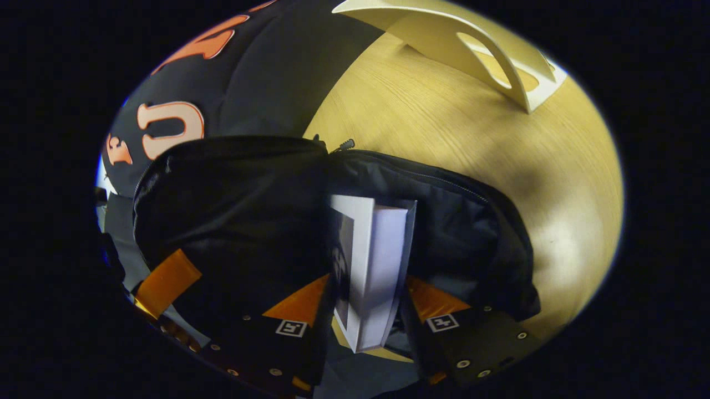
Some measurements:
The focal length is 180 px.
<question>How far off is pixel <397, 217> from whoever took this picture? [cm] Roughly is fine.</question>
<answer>The depth is 9 cm.</answer>
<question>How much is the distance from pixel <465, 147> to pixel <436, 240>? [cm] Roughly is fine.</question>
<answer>The distance is about 11 cm.</answer>
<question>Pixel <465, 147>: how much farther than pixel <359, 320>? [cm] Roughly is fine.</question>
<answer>5 cm.</answer>
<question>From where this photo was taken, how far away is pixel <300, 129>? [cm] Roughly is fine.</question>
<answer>Estimated at 58 cm.</answer>
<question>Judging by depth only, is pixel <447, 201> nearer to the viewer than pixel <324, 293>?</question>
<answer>no</answer>
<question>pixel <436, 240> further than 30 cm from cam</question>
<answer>no</answer>
